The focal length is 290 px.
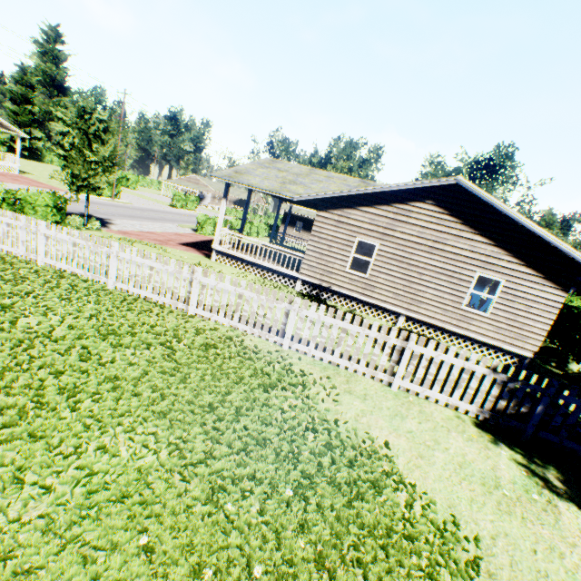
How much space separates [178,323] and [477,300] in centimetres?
1965

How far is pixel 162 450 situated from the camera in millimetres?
3242

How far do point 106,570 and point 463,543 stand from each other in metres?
3.44

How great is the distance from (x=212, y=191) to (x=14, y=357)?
70937 millimetres

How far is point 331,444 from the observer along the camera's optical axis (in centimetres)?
397

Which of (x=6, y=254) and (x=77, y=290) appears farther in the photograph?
(x=6, y=254)

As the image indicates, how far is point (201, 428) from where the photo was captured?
3549 mm

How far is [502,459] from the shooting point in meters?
4.73

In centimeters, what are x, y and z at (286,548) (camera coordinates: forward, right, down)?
(260, -4, 231)

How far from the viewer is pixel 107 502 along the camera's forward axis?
103 inches

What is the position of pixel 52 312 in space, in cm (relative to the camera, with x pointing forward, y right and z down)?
(588, -482, 45)

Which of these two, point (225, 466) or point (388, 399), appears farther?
point (388, 399)

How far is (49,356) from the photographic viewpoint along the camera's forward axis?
4.34 meters

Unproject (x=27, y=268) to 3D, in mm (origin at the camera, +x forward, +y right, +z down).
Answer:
(7547, -6828, -578)

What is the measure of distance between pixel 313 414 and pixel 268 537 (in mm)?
1987

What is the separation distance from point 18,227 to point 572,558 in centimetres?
1284

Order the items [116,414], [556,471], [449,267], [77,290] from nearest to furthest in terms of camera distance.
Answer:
1. [116,414]
2. [556,471]
3. [77,290]
4. [449,267]

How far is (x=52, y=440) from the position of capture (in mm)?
2984

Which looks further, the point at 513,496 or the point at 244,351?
the point at 244,351

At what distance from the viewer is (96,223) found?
58.3 ft

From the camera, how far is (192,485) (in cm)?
295

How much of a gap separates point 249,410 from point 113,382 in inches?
76.4

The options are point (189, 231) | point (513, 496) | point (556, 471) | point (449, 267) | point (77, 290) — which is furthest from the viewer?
point (189, 231)
